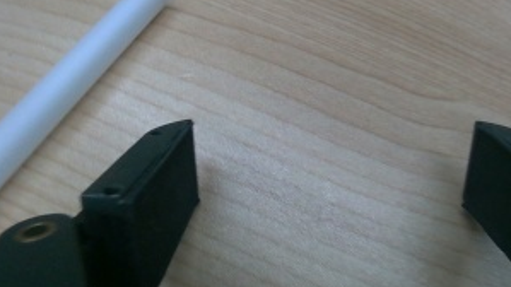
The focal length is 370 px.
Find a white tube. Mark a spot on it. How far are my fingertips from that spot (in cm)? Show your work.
Where the fingertips would meet: at (327, 146), depth ≈ 11.2 cm
White tube: at (48, 99), depth ≈ 11.0 cm
Ahead = object depth - fingertip depth = 11.0 - 11.2 = -0.2 cm
Right of the fingertips ≈ -8.4 cm
Down from the fingertips ≈ -1.4 cm
Distance = sqrt(ahead^2 + right^2 + down^2) = sqrt((-0.2)^2 + (-8.4)^2 + (-1.4)^2) = 8.5 cm
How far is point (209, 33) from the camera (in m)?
0.128
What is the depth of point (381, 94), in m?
0.119
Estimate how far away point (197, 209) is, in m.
0.104
